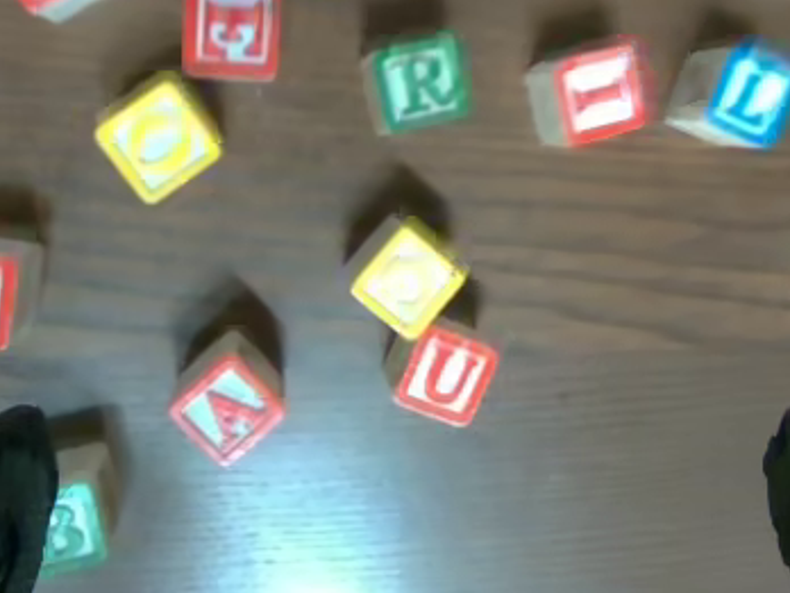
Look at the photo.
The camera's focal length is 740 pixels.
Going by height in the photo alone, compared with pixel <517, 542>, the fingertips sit higher.
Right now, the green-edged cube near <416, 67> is 17.4 cm from the gripper tips.
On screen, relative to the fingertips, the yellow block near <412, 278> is higher.
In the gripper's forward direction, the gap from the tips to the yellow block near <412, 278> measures 14.9 cm.
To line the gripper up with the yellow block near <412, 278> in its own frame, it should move 0.3 cm right and 7.0 cm down.
